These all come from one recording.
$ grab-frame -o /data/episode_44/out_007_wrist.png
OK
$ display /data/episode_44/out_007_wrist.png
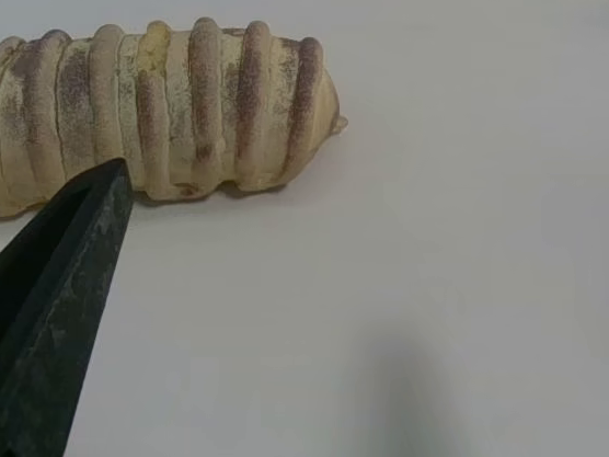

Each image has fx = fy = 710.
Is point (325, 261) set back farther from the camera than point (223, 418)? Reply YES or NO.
YES

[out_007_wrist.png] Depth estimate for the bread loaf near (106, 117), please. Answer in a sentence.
I'd estimate 0.220 m.

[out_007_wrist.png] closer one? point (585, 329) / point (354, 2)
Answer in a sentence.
Point (585, 329) is the nearer one.

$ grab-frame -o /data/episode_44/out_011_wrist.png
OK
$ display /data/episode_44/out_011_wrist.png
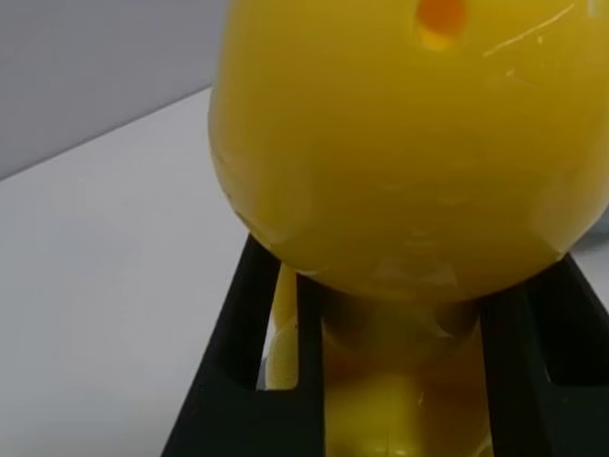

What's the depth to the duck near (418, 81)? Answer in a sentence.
The camera is 0.065 m from the duck near (418, 81).

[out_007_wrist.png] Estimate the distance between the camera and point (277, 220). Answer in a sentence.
That's 0.237 m.

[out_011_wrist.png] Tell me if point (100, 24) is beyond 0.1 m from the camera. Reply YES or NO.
YES

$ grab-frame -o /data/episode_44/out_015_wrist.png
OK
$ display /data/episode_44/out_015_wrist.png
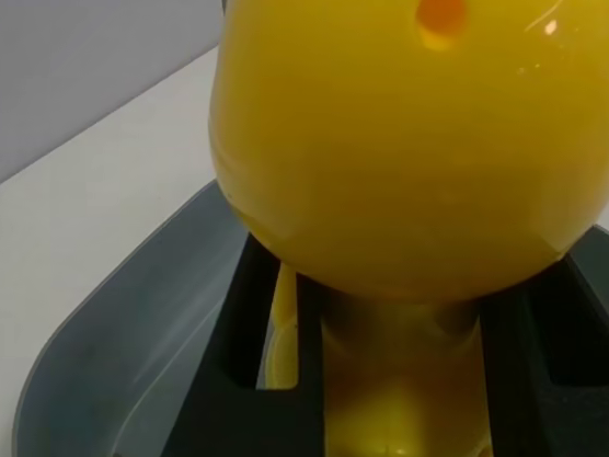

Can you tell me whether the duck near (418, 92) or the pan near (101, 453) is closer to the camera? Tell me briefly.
the duck

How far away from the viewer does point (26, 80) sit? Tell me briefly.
0.246 m or so.

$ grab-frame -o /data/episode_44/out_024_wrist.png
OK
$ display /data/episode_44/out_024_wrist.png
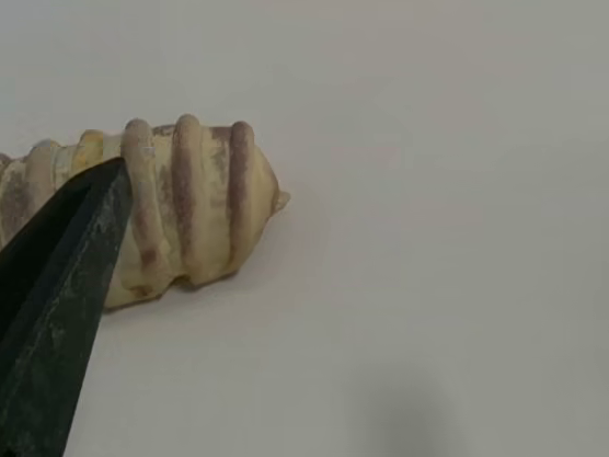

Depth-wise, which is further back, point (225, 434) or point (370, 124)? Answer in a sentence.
It's point (370, 124).

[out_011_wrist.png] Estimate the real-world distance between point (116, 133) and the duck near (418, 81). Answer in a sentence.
That's roughly 0.333 m.

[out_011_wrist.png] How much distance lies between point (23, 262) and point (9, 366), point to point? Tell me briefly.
approx 0.055 m

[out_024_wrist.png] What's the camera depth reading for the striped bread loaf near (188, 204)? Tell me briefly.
Around 0.230 m.

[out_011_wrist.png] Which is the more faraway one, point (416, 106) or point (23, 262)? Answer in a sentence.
That would be point (23, 262).

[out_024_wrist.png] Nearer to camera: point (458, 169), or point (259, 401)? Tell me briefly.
point (259, 401)

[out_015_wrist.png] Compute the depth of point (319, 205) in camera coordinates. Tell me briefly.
Maybe 0.080 m.

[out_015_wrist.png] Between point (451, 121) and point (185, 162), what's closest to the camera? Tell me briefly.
Looks like point (451, 121).

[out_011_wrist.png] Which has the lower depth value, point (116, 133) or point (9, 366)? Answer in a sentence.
It looks like point (9, 366) is nearer.

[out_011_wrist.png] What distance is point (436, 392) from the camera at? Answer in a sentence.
I'd estimate 0.099 m.

